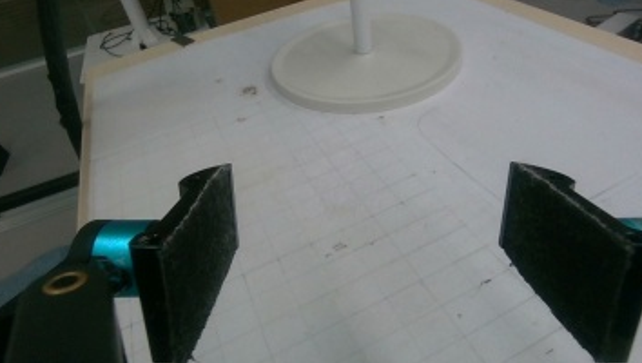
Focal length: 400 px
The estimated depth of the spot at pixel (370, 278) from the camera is 24 centimeters.
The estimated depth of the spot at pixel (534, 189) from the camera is 9 centimeters.
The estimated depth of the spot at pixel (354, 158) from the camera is 32 centimeters.
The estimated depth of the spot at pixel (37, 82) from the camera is 219 centimeters.
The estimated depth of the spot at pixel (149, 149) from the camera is 38 centimeters.
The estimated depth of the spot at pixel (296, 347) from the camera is 21 centimeters.
